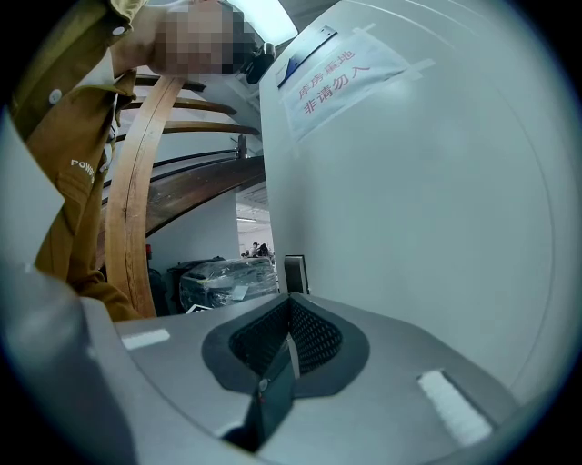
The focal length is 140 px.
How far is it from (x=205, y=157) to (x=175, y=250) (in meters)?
1.63

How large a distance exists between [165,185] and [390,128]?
88.4 centimetres

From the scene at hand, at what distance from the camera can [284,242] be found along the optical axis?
371 mm

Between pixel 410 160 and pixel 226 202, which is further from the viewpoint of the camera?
pixel 226 202

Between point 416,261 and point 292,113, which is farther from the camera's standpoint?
point 292,113

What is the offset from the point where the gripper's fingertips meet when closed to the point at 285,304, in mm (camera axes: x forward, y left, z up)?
(-10, -2, -4)

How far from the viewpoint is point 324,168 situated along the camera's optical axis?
26.6 centimetres

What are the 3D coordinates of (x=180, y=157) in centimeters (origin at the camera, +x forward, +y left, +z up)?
(159.3, 166.4, 107.9)

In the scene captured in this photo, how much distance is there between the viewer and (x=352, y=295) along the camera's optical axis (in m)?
0.23

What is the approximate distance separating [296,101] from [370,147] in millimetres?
286

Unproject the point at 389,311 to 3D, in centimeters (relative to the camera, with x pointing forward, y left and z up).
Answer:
(17.4, -15.7, -13.1)

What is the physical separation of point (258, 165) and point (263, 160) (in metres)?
0.15

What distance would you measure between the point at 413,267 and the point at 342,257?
11.9 cm

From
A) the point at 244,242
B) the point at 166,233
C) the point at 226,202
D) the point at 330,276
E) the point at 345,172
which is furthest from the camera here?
the point at 244,242

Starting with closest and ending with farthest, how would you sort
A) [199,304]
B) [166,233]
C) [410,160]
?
[410,160] → [199,304] → [166,233]

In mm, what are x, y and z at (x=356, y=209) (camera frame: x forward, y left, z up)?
(221, -110, 34)

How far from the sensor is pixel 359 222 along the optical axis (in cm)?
21.7

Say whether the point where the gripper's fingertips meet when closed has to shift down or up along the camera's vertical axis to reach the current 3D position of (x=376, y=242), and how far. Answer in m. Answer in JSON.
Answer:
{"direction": "up", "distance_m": 0.033}

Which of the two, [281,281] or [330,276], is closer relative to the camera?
[330,276]

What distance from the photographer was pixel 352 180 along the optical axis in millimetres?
223

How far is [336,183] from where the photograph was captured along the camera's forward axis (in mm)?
246

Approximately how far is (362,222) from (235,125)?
125.4 cm

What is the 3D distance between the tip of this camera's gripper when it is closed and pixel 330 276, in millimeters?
183

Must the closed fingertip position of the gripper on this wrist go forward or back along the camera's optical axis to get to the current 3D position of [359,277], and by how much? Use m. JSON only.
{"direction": "forward", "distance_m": 0.111}

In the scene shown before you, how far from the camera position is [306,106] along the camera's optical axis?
11.29 inches

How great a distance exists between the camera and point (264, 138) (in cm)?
44.8

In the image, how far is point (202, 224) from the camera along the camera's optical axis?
6.479ft
